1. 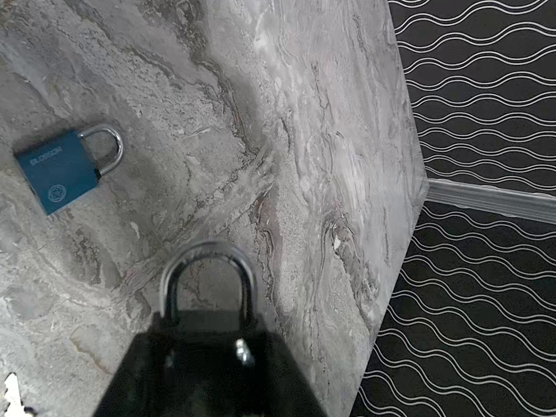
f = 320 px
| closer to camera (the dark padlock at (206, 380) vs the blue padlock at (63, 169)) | The dark padlock. |
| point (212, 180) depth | 280 mm. |
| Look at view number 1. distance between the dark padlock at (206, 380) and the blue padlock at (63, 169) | 144 mm. |
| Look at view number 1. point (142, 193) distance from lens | 225 mm. |
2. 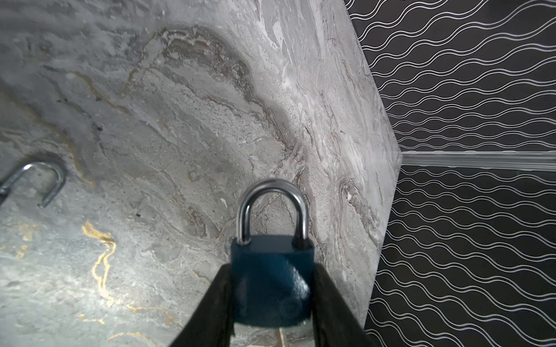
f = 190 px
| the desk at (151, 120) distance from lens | 190 mm. |
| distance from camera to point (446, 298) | 508 mm. |
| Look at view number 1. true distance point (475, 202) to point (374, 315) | 352 mm. |
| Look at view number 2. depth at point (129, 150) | 180 mm. |
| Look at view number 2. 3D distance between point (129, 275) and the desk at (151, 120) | 140 mm. |
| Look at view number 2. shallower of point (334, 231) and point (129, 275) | Point (129, 275). |
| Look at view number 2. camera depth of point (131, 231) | 183 mm. |
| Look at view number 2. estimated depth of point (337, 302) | 72 mm. |
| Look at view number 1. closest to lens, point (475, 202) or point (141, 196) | Point (141, 196). |
